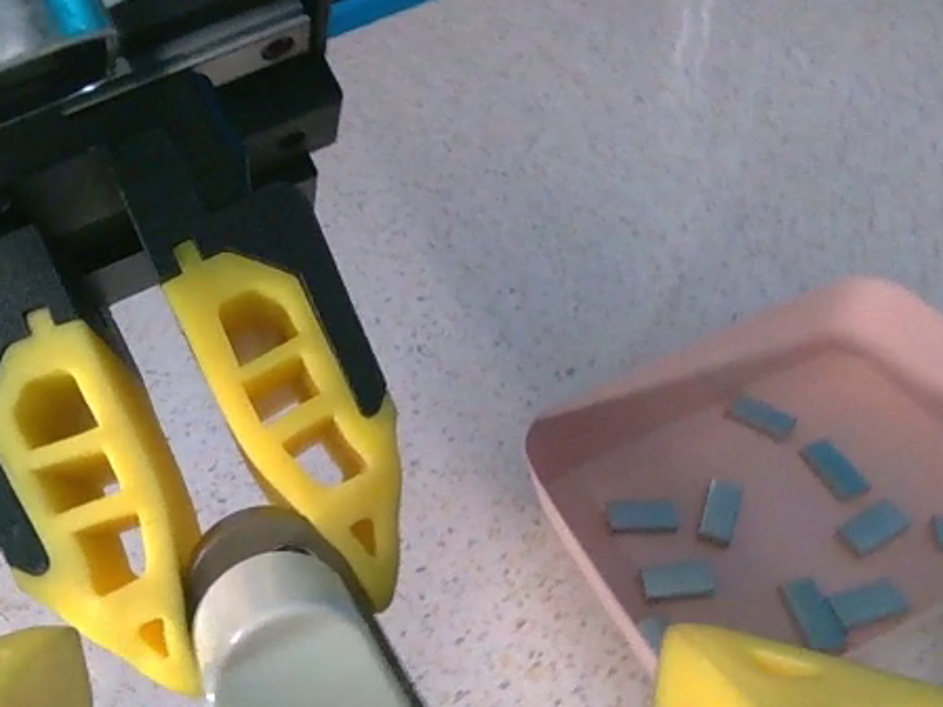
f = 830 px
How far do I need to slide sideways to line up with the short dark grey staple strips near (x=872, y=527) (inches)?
right: 8 in
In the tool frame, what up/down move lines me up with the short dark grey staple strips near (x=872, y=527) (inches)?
down: 5 in
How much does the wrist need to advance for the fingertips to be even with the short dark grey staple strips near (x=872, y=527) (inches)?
about 7 in
